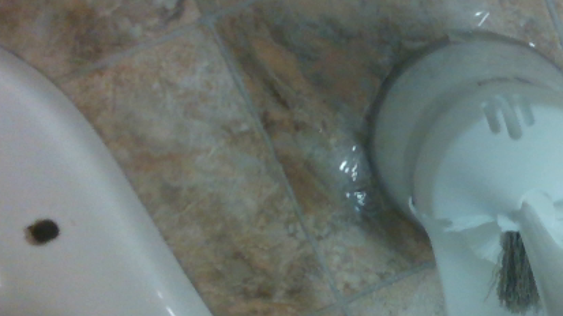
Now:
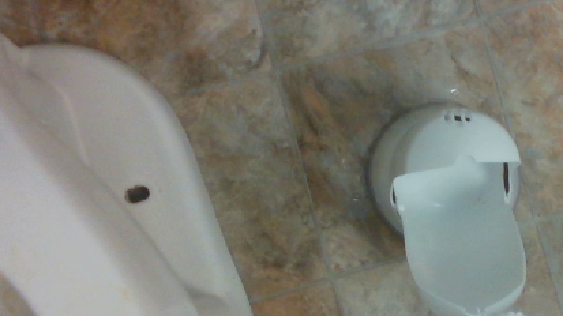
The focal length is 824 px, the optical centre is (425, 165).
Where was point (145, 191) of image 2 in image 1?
[52, 226]
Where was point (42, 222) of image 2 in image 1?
out of view
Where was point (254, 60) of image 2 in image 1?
[170, 7]
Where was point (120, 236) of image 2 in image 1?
out of view
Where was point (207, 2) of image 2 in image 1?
out of view
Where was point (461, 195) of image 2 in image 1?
hidden
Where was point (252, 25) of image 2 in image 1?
out of view
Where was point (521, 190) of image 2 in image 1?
out of view
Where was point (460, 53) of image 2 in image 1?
out of view
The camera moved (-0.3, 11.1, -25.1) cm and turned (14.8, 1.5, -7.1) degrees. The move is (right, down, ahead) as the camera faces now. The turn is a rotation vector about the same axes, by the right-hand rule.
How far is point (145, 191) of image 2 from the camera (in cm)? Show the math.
Match in image 1: (52, 226)
Lens distortion: small
Corrected for the turn = (52, 226) rotated by (-14.8, -1.5, 7.1) degrees = (-12, 399)
Parallax in y = 399 - 191 = 208 px
Pixels from centre = 399 - 165 = 234 px
Depth = (focal length × move down - pixels from centre × move ahead) / parallax = (824 × 11.1 - 234 × (-25.1)) / 208 = (9146.4 - (-5873.4)) / 208 = 15019.8 / 208 = 72.2 cm
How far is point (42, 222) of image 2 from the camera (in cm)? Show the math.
Match in image 1: out of view, so can't triangulate
Estimated depth ≈ 38.1 cm
